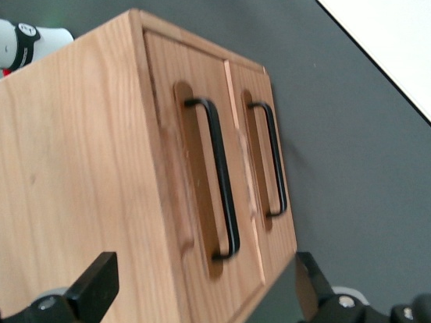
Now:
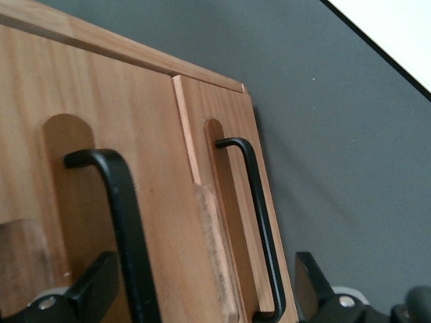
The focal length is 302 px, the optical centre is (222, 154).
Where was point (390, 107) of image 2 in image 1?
[365, 87]
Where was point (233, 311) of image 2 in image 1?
[254, 209]
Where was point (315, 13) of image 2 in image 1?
[319, 19]
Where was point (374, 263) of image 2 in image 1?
[349, 194]
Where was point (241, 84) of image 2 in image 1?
[263, 67]
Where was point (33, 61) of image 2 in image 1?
[170, 53]
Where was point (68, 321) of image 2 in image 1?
on the gripper
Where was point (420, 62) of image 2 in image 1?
[387, 56]
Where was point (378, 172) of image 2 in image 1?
[355, 131]
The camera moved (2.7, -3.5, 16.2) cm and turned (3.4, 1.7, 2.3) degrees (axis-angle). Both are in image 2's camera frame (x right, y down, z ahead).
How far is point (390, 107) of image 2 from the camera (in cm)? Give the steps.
In image 1: (365, 87)
Lens distortion: small
Without the rotation = (365, 87) rotated by (-3.4, -1.7, -2.3) degrees = (350, 101)
Shift in x = 350 - 390 = -40 px
Pixels from centre = 350 - 222 = 128 px
Depth = (focal length · move right - pixels from centre · move ahead) / shift = (302 · 2.7 - 128 · 16.2) / (-40) = (815.4 - 2073.6) / (-40) = -1258.2 / (-40) = 31.5 cm
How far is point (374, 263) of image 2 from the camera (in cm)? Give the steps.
In image 1: (349, 194)
Lens distortion: small
Without the rotation = (349, 194) rotated by (-3.4, -1.7, -2.3) degrees = (342, 207)
Shift in y = 207 - 263 = -56 px
Pixels from centre = 207 - 154 = 53 px
Depth = (focal length · move down - pixels from centre · move ahead) / shift = (302 · (-3.5) - 53 · 16.2) / (-56) = (-1057 - 858.6) / (-56) = -1915.6 / (-56) = 34.2 cm
